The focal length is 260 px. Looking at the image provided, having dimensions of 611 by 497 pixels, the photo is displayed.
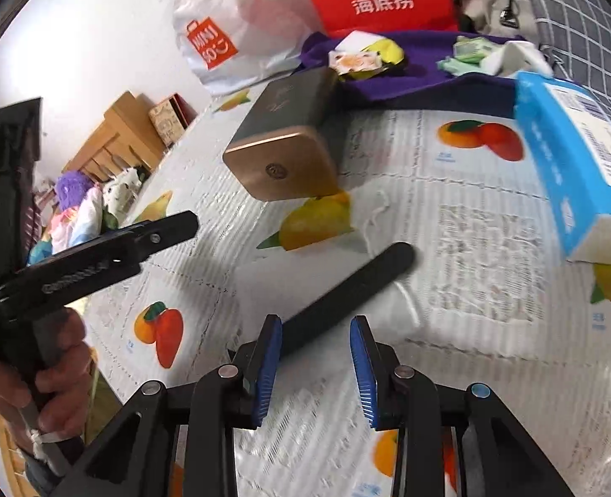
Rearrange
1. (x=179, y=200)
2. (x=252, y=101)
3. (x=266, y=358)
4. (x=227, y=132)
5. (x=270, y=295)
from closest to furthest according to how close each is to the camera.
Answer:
(x=266, y=358)
(x=270, y=295)
(x=179, y=200)
(x=227, y=132)
(x=252, y=101)

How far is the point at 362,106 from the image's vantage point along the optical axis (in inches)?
9.37

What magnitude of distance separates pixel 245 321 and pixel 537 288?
0.196 metres

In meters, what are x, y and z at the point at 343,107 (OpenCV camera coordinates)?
(0.034, -0.134, 0.217)

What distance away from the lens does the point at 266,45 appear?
32.8 centimetres

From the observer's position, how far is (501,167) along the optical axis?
0.155 metres

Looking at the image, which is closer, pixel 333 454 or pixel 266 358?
pixel 266 358

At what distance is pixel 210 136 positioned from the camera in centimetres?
35.8

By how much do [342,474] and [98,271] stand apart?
15.9 centimetres

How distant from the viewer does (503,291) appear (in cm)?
11.8

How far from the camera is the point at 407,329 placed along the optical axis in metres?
0.132

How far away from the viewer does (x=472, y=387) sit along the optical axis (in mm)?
60

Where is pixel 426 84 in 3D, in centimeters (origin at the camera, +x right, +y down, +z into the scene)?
(10.9, -15.2, 18.5)

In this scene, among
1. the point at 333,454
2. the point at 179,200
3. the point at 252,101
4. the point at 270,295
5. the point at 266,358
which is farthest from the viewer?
the point at 252,101

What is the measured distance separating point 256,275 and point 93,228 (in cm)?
97.2

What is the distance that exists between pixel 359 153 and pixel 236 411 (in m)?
0.213

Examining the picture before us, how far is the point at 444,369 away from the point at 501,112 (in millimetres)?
238

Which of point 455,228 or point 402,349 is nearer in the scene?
point 402,349

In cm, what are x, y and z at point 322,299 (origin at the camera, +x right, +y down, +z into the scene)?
(1.1, 3.1, 15.9)

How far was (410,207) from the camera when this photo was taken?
170 millimetres

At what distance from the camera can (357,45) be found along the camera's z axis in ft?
0.898

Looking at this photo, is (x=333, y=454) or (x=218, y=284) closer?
(x=333, y=454)

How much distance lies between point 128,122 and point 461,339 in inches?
39.86
